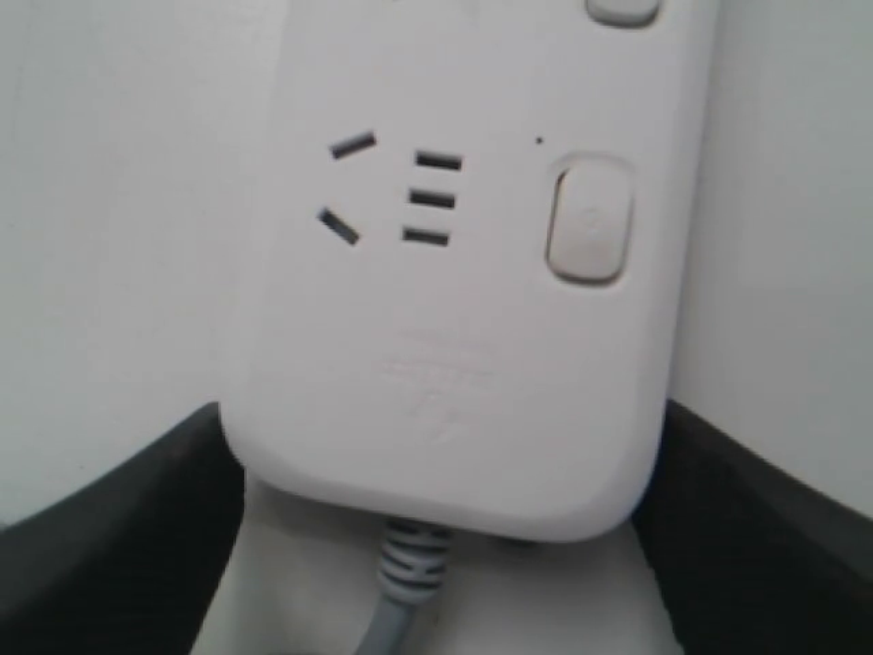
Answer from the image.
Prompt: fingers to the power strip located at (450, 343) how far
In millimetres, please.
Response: 30 millimetres

